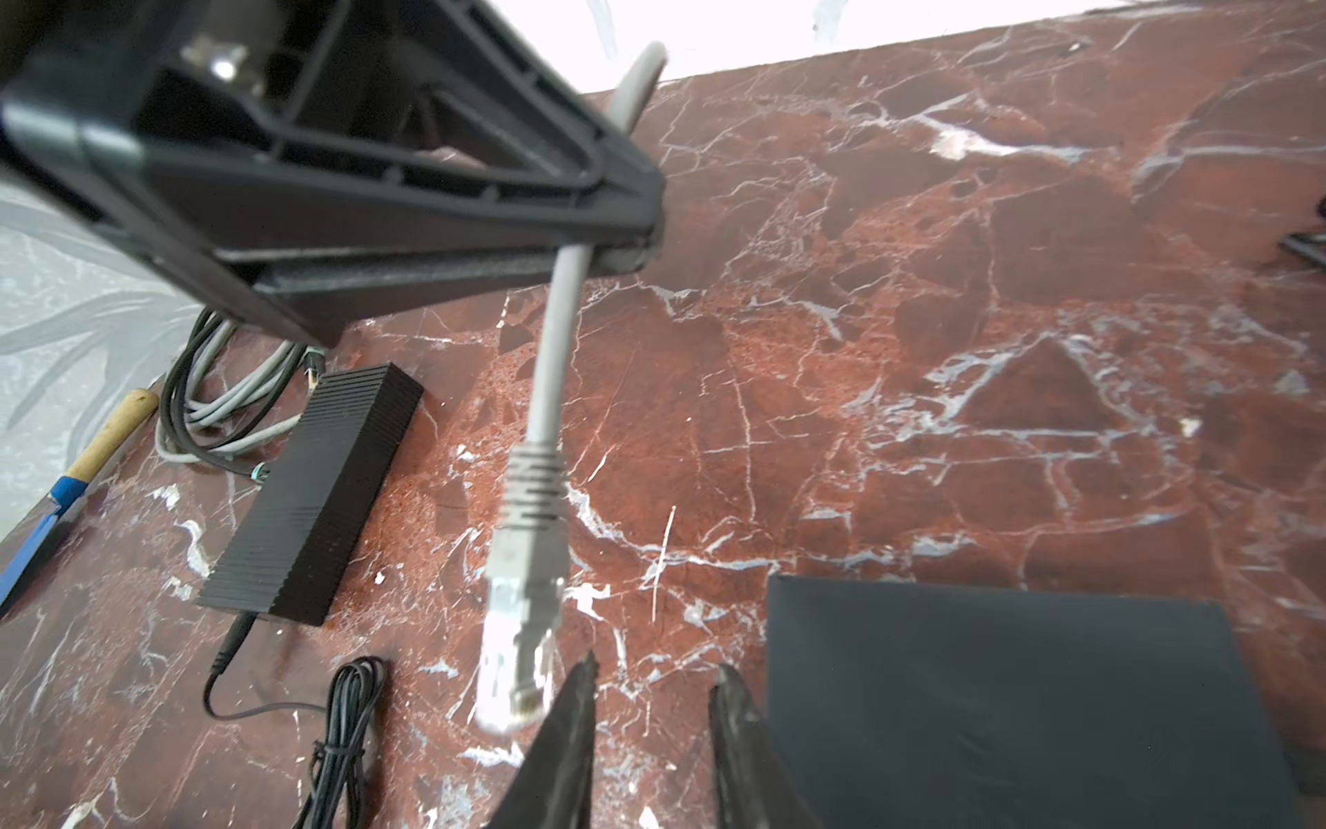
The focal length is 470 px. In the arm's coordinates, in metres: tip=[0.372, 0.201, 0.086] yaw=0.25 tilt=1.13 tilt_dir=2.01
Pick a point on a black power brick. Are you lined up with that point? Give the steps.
Black power brick: at (283, 562)
Spot straight below the gripper: (729, 720)
Gap right in the picture ≈ -0.211 m
Gap up in the picture ≈ 0.069 m
Picture right, in the arm's axes = (cos(yaw), sin(yaw)) = (cos(0.25), sin(0.25)) = (0.969, 0.247)
Picture up, in the arm's axes = (-sin(yaw), cos(yaw)) = (-0.247, 0.969)
Move = gap right · picture right + gap up · picture up = -0.211 · (0.969, 0.247) + 0.069 · (-0.247, 0.969) = (-0.222, 0.015) m
Target = tip + move = (0.372, 0.201) + (-0.222, 0.015) = (0.150, 0.216) m
Length of the move = √((-0.222)² + 0.015²) = 0.223 m
Lined up (within 0.02 m)? 0.223 ≥ 0.02, so no
